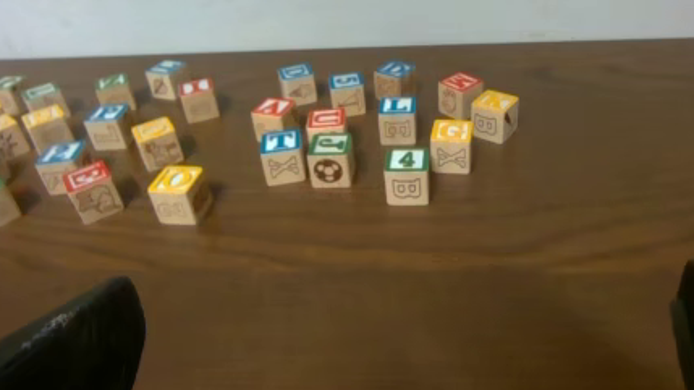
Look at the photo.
If the arm on the image's left takes whichever of the two is further left, which does it take, the block at (178, 191) or the cube at (494, 107)?
the block
If someone blew on the block at (178, 191) from the side facing the middle of the photo, which way would it drift in the image, left or right?
left
